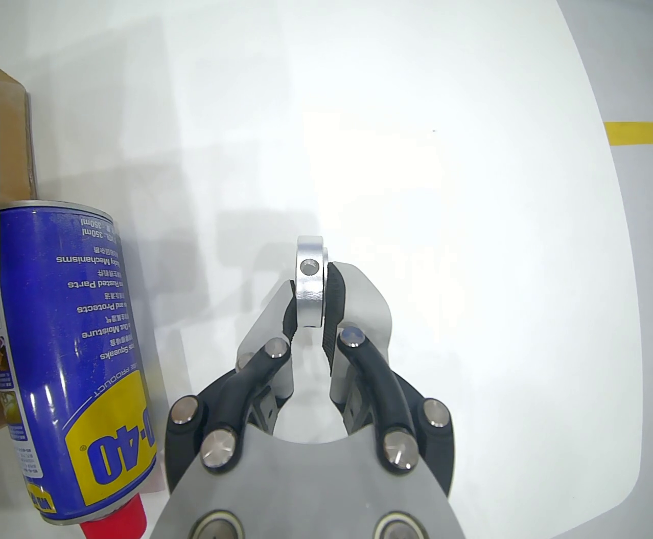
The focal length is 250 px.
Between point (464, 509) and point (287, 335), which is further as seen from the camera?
point (464, 509)

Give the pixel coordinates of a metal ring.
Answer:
[309, 273]

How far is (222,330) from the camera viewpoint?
168 millimetres

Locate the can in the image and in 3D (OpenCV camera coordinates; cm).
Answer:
[66, 367], at (-12.6, 4.8, 10.9)

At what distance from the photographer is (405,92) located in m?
0.180

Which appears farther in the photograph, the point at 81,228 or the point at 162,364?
the point at 162,364

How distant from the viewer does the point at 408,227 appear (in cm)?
17.8

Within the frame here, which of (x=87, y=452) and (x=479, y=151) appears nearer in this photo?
(x=87, y=452)

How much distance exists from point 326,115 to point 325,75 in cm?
3.2

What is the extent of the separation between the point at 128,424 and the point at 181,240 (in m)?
0.112

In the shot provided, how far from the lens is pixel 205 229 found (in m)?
0.168

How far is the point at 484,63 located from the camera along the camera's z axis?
0.606ft

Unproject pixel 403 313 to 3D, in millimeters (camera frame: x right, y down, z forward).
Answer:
(54, 33, 176)

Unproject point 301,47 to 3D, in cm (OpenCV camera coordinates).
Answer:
(-1.9, -16.5, 17.5)

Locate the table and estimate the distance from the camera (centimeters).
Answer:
(407,153), 17.9 centimeters

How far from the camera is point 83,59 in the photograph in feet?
0.536

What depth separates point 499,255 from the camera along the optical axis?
18.2 centimetres

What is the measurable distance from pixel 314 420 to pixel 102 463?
0.389 feet

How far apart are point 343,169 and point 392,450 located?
163 mm

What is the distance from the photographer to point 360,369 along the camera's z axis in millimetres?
79
